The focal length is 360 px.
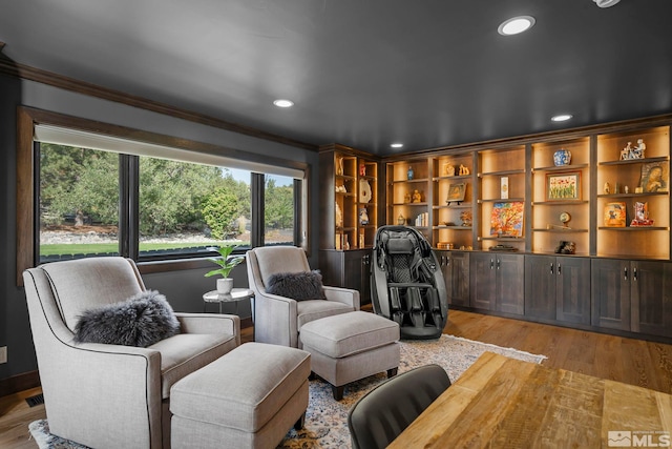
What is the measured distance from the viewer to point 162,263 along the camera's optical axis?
11.5 feet

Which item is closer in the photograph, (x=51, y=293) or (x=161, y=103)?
(x=51, y=293)

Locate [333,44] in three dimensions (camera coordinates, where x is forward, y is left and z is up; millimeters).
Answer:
(2232, 16, 1123)

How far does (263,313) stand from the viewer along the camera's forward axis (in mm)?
3168

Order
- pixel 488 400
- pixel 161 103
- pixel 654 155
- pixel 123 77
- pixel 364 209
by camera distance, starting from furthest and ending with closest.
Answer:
pixel 364 209
pixel 654 155
pixel 161 103
pixel 123 77
pixel 488 400

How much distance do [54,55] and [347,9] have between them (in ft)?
6.70

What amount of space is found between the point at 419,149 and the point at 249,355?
441 cm

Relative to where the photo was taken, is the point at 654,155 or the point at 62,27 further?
the point at 654,155

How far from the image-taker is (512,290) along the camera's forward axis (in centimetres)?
464

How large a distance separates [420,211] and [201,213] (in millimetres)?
3542

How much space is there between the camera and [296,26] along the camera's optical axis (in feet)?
6.66

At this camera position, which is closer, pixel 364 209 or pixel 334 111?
pixel 334 111

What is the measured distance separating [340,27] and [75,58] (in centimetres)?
187

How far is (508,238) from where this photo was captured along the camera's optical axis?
195 inches

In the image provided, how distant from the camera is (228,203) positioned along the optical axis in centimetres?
426

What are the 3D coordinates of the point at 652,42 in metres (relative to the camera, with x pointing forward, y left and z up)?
(2.18, -1.93, 1.11)

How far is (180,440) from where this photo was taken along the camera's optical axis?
1725 millimetres

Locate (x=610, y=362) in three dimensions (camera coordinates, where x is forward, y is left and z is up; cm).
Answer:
(322, -247, -124)

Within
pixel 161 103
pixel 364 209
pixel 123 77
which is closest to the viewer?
pixel 123 77

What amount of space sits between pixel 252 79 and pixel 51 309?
2021mm

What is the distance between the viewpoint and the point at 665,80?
2.78 m

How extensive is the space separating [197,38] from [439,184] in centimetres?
436

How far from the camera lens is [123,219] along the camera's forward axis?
3.32 m
